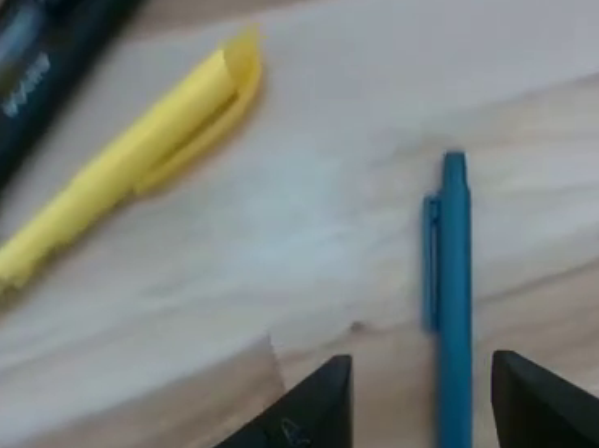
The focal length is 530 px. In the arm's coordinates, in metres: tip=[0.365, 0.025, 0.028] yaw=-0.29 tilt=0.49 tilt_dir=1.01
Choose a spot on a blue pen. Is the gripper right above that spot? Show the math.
Blue pen: pixel (452, 344)
Spot straight below the gripper: (391, 368)
Offset right in the image: about 0.017 m
Offset up in the image: about 0.007 m
Image right, in the arm's axes = (cos(yaw), sin(yaw)) = (cos(-0.29), sin(-0.29)) = (0.958, -0.286)
Image up, in the arm's axes = (-sin(yaw), cos(yaw)) = (0.286, 0.958)
Move = offset right * image right + offset up * image up = 0.017 * (0.958, -0.286) + 0.007 * (0.286, 0.958) = (0.018, 0.002) m
New position = tip + move = (0.365, 0.025) + (0.018, 0.002) = (0.383, 0.027) m
Length of the move = sqrt(0.018^2 + 0.002^2) = 0.018 m
Lined up (within 0.02 m)? 0.018 < 0.02, so yes
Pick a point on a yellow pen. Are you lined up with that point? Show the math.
Yellow pen: pixel (77, 216)
Spot straight below the gripper: (391, 368)
Offset right in the image: about -0.083 m
Offset up in the image: about 0.040 m
Image right, in the arm's axes = (cos(yaw), sin(yaw)) = (cos(-0.29), sin(-0.29)) = (0.958, -0.286)
Image up, in the arm's axes = (-sin(yaw), cos(yaw)) = (0.286, 0.958)
Move = offset right * image right + offset up * image up = -0.083 * (0.958, -0.286) + 0.040 * (0.286, 0.958) = (-0.068, 0.062) m
New position = tip + move = (0.365, 0.025) + (-0.068, 0.062) = (0.297, 0.087) m
Length of the move = sqrt((-0.068)^2 + 0.062^2) = 0.092 m
Lined up (within 0.02 m)? 0.092 >= 0.02, so no
